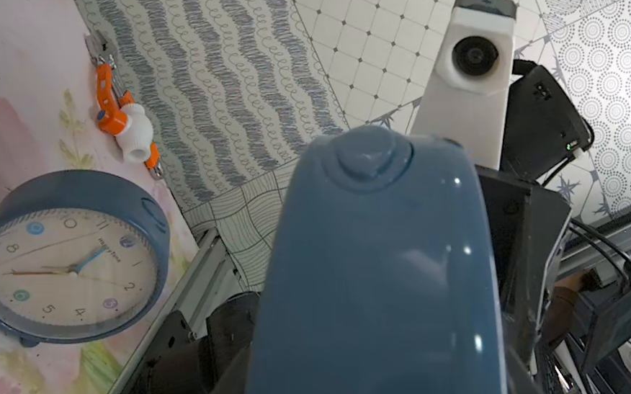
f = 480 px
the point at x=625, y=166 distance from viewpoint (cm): 75.4
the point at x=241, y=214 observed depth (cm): 81.7
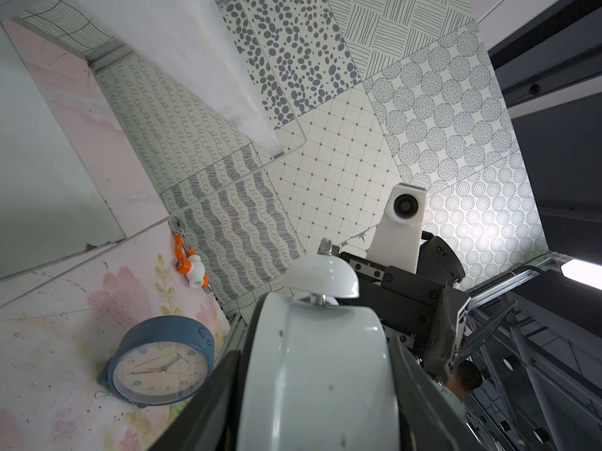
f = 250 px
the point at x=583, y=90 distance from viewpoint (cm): 140.1
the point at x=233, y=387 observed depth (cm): 8.4
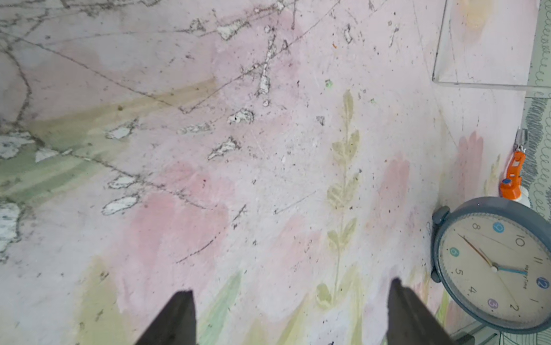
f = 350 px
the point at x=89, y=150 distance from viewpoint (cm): 15.1
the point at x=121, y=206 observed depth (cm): 16.5
